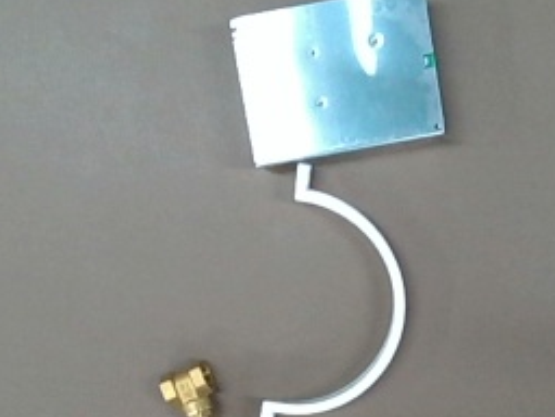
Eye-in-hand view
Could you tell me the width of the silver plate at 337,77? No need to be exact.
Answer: 128 millimetres
